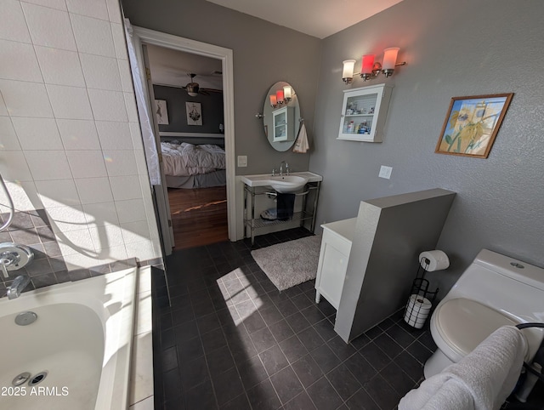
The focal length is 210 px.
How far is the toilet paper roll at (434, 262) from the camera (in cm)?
145.3
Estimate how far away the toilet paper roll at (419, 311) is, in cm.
160.4
